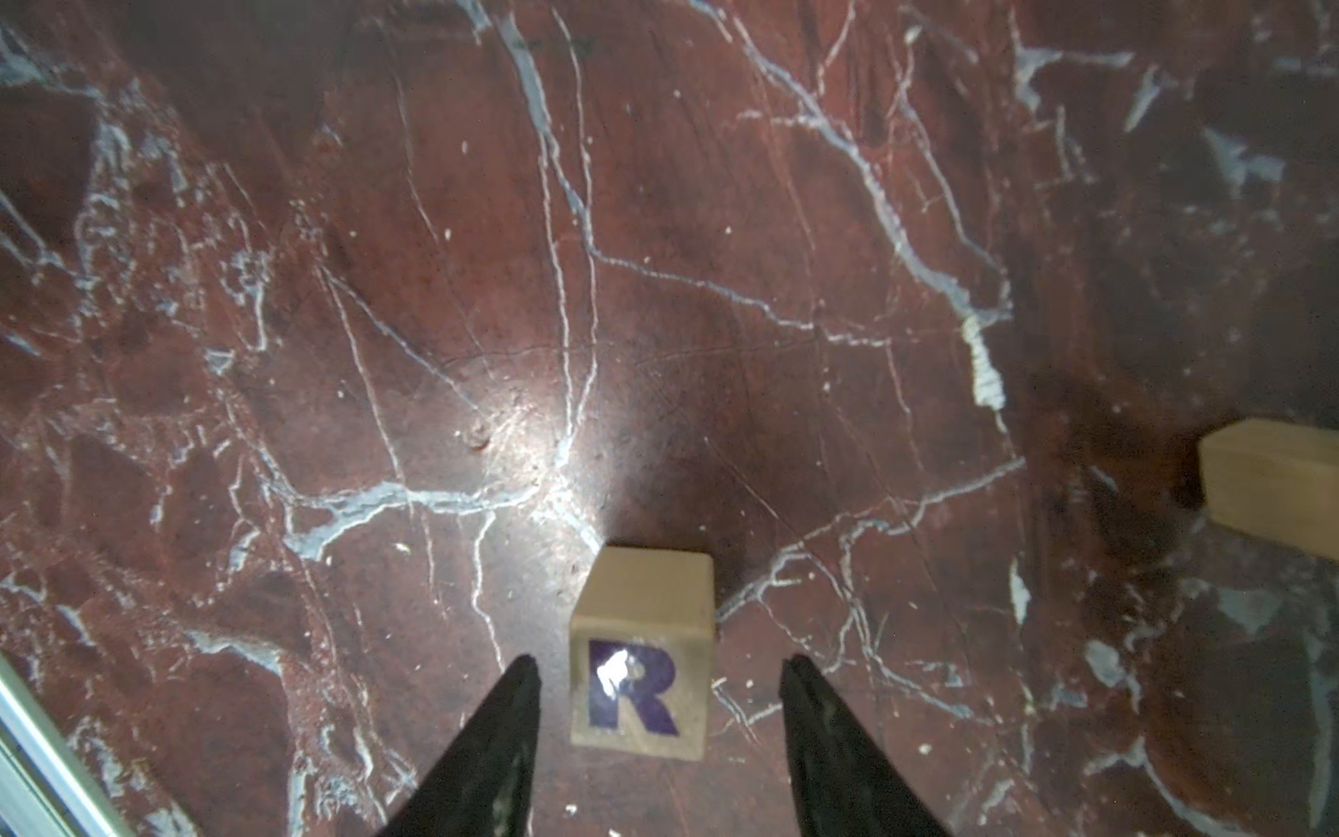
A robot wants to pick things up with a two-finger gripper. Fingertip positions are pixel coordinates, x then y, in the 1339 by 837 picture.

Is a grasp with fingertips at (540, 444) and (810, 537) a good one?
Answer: No

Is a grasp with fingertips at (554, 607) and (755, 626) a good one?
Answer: Yes

